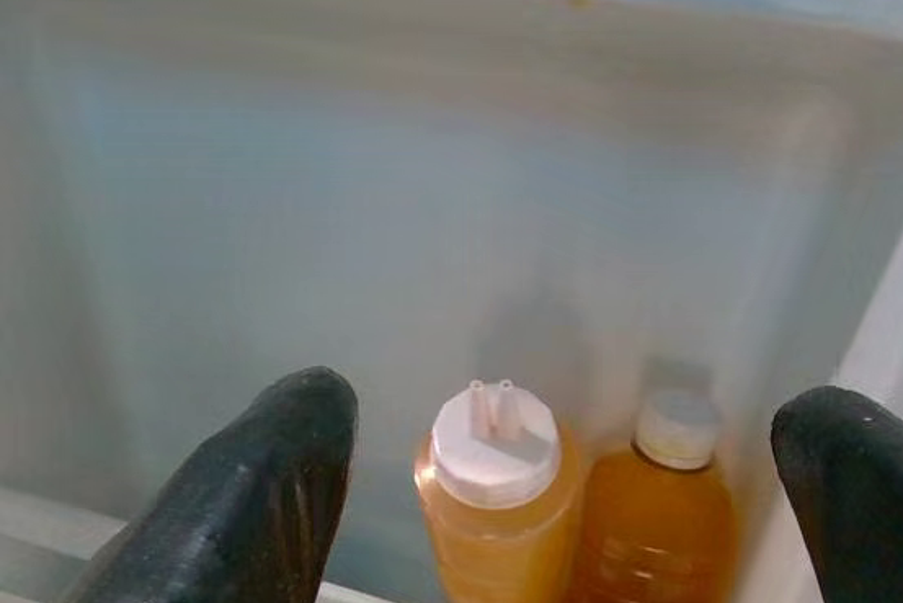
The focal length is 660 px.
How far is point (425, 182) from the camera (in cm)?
23.7
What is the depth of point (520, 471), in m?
0.20
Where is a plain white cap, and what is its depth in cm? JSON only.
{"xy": [678, 428], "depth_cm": 22.0}
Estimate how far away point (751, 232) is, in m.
0.22
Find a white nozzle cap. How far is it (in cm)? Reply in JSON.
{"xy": [493, 450], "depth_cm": 20.4}
